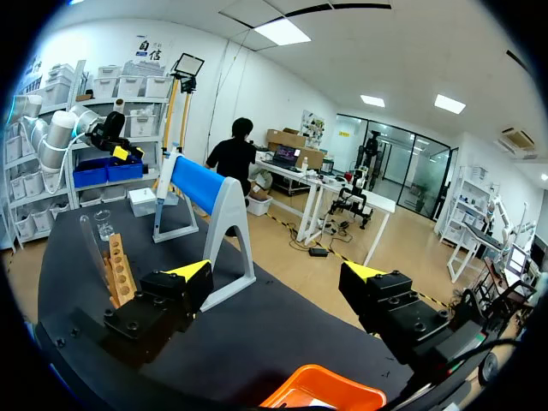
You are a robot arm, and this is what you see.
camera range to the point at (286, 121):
3.7 m.
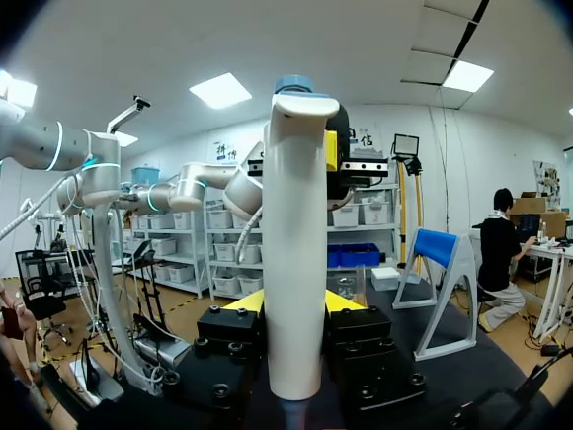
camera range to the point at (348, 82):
2.1 m.
